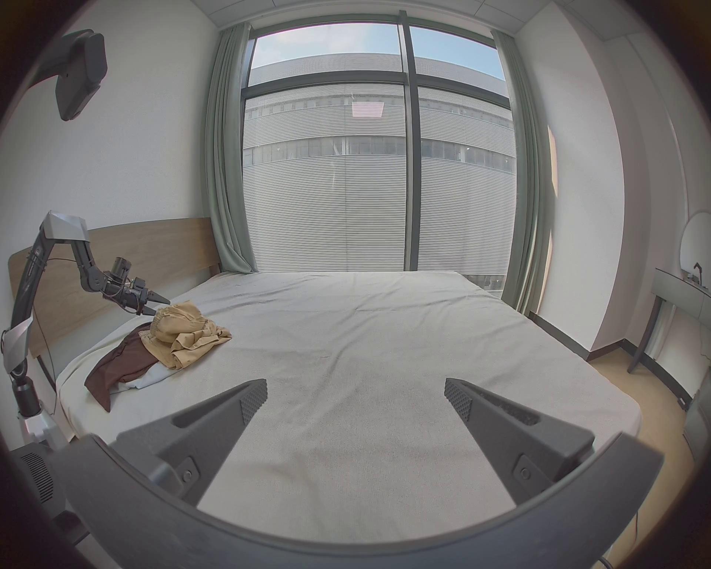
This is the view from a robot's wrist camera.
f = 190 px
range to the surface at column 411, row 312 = 80 cm.
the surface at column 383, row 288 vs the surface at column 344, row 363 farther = The surface at column 383, row 288.
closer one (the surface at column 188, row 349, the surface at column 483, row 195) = The surface at column 188, row 349.
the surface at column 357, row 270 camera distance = 161 cm.
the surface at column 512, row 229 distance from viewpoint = 138 cm.
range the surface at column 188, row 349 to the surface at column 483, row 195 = 202 cm.
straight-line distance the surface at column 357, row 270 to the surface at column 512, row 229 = 146 cm.
